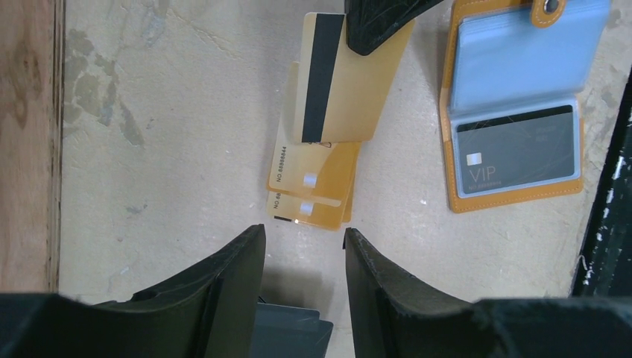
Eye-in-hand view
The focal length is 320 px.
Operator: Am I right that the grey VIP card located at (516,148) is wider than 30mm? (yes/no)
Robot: yes
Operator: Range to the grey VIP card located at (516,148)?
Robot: In this image, the depth of the grey VIP card located at (516,148) is roughly 23.9cm.
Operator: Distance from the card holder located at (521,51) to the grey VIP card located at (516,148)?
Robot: A string stretched from the grey VIP card located at (516,148) to the card holder located at (521,51) would measure 7.1cm.
